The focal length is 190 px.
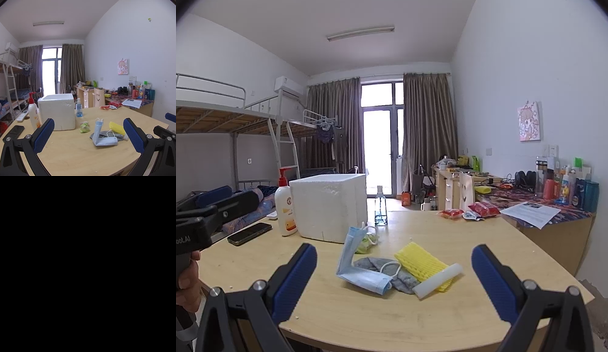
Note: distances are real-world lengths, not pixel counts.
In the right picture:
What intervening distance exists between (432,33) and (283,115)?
323.1 centimetres

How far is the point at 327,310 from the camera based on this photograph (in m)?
0.213

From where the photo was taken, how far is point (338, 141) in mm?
3654

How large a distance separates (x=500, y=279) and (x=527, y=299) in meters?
0.019

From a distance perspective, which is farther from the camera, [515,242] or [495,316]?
[515,242]

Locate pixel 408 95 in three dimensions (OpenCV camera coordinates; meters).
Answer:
(0.346, -1.726, 3.711)

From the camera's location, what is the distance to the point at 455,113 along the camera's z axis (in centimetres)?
364.0

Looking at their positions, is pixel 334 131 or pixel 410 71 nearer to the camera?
pixel 334 131

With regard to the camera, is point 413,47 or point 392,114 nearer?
point 413,47

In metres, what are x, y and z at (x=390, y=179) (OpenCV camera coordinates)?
(-0.037, 0.070, 4.098)

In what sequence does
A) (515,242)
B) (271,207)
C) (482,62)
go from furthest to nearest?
(482,62) > (271,207) > (515,242)

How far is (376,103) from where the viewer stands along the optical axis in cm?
397.9

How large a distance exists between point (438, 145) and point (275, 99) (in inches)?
133.18

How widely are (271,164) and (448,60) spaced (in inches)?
167.21

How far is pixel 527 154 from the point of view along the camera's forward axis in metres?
1.224

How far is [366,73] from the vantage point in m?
3.802

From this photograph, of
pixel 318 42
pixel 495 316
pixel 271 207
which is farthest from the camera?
pixel 318 42

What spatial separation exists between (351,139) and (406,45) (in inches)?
90.12

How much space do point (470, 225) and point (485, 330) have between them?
409 mm

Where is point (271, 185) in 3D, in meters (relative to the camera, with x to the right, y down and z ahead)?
(-1.591, 0.092, 2.114)

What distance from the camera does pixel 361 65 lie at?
373.9 cm

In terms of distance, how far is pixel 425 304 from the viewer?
9.09 inches

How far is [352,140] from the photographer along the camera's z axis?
12.831 feet
